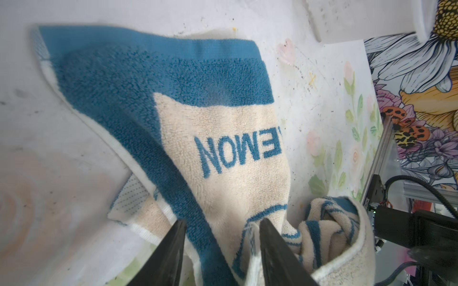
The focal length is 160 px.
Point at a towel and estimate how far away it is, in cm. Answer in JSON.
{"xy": [175, 100], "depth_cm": 10.9}
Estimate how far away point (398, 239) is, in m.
0.306
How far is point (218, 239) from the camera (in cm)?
11.5
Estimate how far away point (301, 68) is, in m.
0.228
